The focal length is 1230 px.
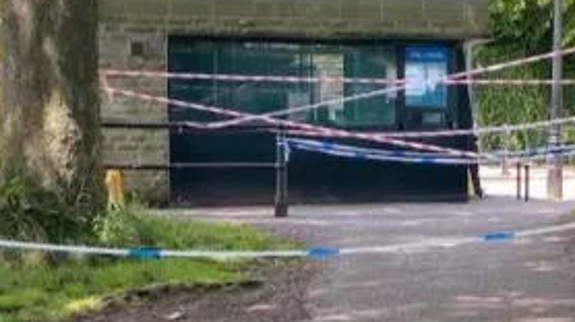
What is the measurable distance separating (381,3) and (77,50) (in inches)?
283

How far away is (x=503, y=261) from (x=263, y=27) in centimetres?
705

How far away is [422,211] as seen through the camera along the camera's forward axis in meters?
15.6

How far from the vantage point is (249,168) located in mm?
16828

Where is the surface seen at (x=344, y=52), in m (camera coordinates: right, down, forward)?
(0.79, -1.51, 17.14)

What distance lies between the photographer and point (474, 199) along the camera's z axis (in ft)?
58.7

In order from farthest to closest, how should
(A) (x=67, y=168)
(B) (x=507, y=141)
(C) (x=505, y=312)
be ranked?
(B) (x=507, y=141) > (A) (x=67, y=168) > (C) (x=505, y=312)

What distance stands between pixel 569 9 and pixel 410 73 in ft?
45.9

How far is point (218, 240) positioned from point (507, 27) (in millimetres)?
21444

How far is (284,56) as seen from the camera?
1701cm

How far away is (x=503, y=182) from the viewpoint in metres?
24.1

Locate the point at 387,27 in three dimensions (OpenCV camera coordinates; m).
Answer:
(1.38, -1.83, 16.86)

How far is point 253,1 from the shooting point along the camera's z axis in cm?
1642

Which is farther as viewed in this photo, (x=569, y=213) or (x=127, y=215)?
(x=569, y=213)

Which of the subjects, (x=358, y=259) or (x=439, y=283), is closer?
(x=439, y=283)

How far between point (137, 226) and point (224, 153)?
622cm

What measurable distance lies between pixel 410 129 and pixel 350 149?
173 centimetres

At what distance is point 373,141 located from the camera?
1700cm

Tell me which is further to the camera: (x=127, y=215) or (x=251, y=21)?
(x=251, y=21)

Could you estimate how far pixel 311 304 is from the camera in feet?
28.4

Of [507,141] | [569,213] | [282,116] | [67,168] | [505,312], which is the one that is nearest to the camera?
[505,312]

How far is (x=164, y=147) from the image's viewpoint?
16.7m

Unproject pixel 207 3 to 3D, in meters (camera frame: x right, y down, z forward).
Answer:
(-1.05, -2.10, 16.43)
